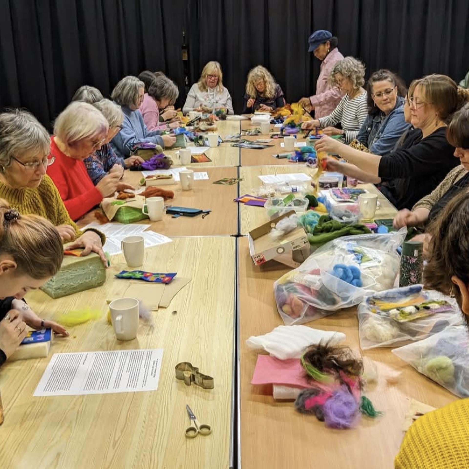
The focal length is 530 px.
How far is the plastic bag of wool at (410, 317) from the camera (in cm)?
135.8
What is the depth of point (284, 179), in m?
2.980
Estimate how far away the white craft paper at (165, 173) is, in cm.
331.6
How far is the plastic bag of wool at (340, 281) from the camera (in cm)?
154.7
